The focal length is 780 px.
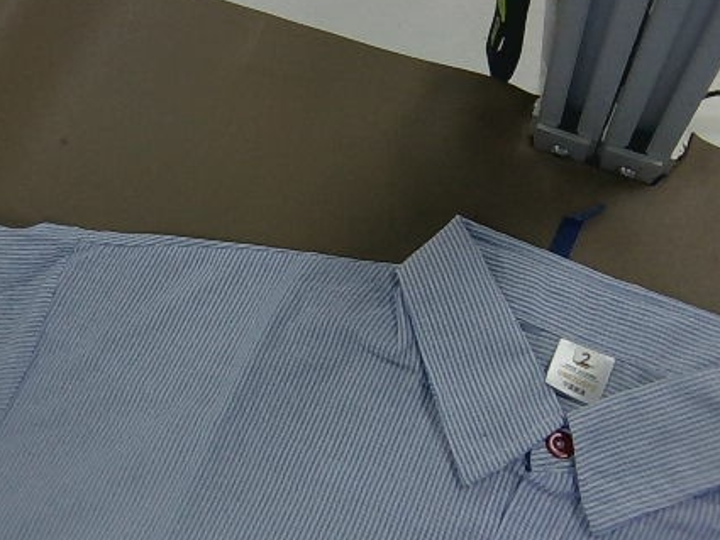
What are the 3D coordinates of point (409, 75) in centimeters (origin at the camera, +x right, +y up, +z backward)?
(2.6, 10.6, -42.7)

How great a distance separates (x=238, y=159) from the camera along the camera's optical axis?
1.394ft

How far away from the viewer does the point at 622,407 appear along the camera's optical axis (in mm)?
352

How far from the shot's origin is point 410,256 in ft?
1.26

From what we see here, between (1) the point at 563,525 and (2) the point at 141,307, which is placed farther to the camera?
(2) the point at 141,307

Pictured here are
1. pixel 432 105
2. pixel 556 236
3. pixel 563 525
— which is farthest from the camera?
pixel 432 105

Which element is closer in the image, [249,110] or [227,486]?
[227,486]

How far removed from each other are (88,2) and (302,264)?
0.734 ft

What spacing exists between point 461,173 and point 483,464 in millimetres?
147

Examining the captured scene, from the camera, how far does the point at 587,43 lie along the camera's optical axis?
0.32 m

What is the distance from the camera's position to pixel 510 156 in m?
0.40

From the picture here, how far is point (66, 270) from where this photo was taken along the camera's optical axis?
0.41 meters

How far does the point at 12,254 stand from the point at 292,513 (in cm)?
20.6

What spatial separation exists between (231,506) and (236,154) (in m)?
0.18

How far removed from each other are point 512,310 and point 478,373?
0.04 m

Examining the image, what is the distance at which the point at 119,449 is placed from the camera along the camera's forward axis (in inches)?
14.83

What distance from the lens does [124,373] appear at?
39.1cm

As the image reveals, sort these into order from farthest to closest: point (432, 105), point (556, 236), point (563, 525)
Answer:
1. point (432, 105)
2. point (556, 236)
3. point (563, 525)

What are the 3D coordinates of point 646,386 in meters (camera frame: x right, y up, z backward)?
(0.126, -0.052, -0.353)

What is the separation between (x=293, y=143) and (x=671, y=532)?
0.26m

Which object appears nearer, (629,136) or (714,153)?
(629,136)

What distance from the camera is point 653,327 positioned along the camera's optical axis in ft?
1.20

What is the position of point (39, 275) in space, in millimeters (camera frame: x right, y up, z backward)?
(-174, -3, -417)
